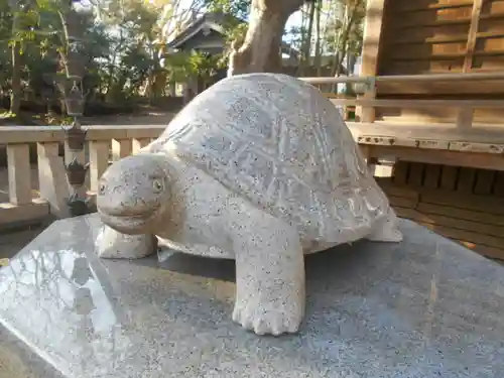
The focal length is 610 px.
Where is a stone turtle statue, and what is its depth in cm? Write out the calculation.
Position in the image: (251, 192)
Edge pixels: (103, 176), (393, 213)
Size in the image = sqrt((393 - 103)^2 + (213 - 176)^2) = 292 px
Physical size ≈ 60.0 cm
Distance from the camera = focal length * physical size / size in the image = 610 * 60.0 / 292 = 125.3 cm
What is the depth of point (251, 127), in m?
1.300
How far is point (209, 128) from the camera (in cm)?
128.1
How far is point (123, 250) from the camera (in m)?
1.481
